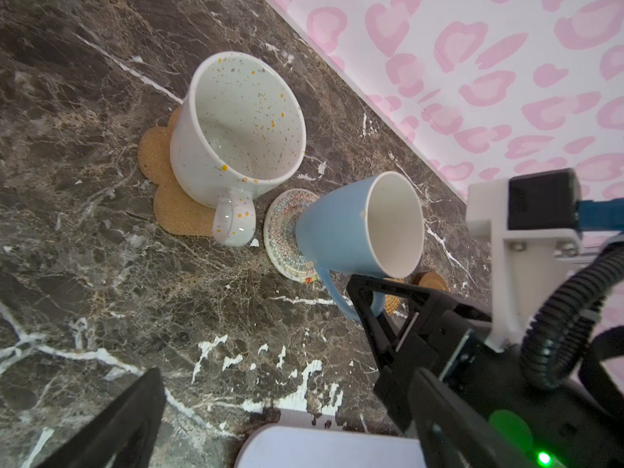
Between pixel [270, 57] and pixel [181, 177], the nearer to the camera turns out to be pixel [181, 177].
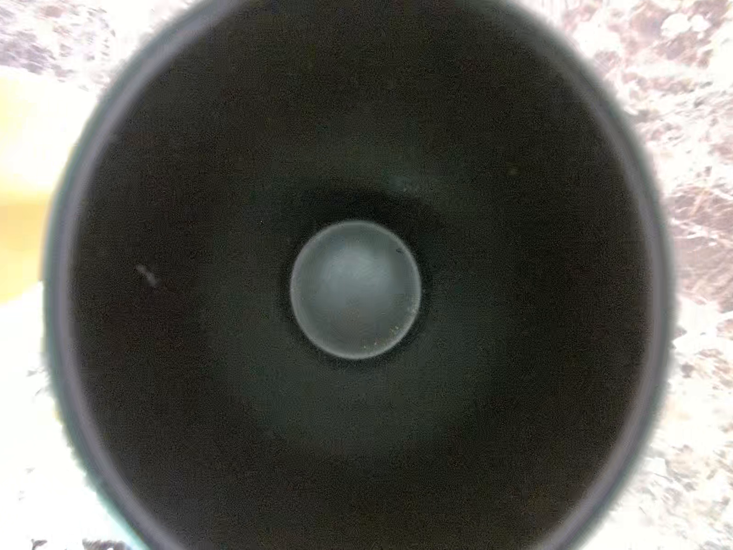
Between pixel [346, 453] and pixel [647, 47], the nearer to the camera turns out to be pixel [346, 453].
